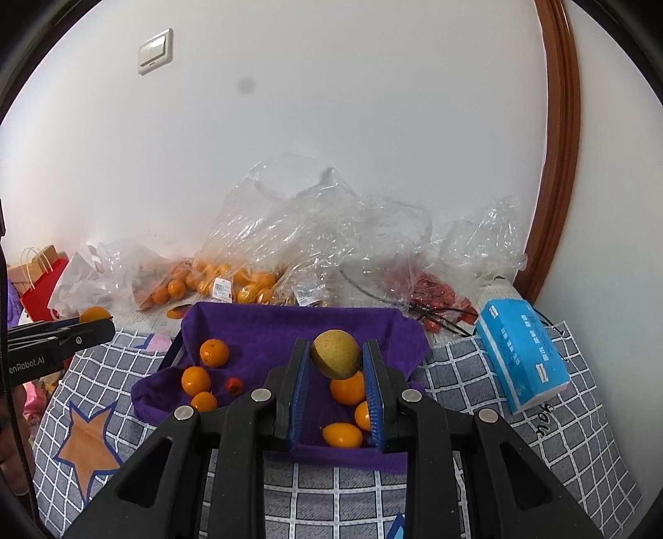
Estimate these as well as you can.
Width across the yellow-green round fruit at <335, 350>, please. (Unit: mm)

about 22 millimetres

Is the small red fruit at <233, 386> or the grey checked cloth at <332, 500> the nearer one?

the grey checked cloth

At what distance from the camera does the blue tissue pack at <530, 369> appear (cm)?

about 22.2 centimetres

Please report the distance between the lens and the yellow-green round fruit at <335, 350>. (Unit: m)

about 0.114 metres

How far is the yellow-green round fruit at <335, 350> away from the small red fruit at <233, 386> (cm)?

about 22.5 centimetres

